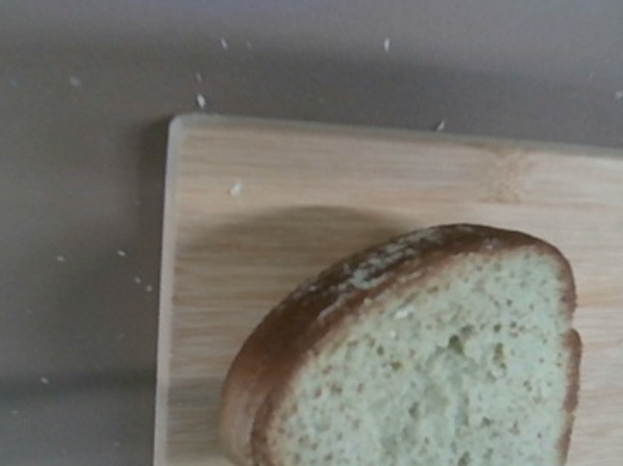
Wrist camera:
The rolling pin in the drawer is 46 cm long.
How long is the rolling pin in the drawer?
46 cm
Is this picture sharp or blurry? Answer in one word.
Blurry
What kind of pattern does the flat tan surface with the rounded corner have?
Wood grain
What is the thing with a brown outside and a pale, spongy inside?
A piece of bread
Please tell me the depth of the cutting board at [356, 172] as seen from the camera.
around 18.8 cm
